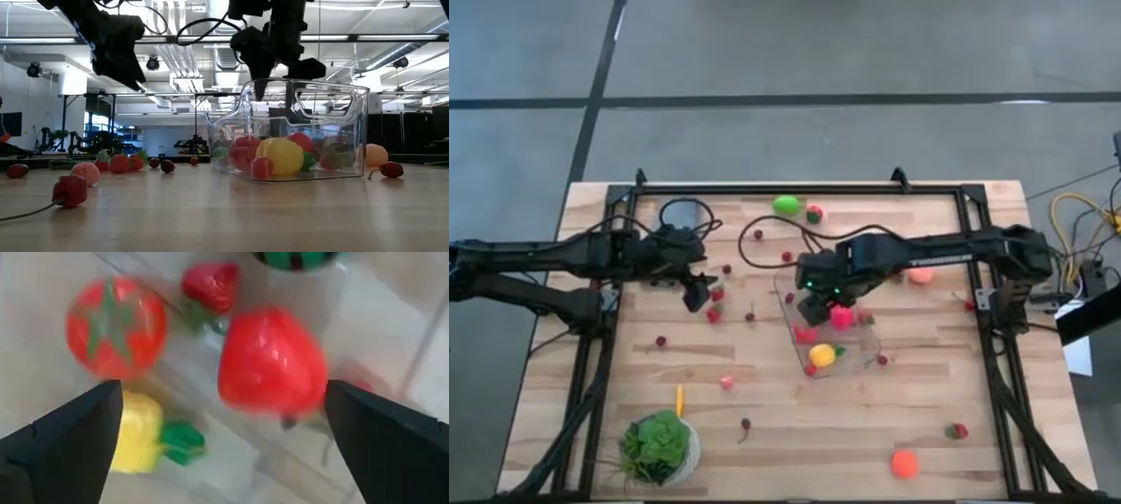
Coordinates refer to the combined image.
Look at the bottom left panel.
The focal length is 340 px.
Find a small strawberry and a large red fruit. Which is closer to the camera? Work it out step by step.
Small strawberry: pixel (210, 284), depth ≈ 18.9 cm
Large red fruit: pixel (271, 363), depth ≈ 15.7 cm
Comparison: 15.7 < 18.9
Answer: large red fruit
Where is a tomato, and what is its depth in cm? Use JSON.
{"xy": [117, 327], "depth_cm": 17.1}
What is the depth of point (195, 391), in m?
0.227
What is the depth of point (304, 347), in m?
0.163
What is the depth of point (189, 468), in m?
0.241
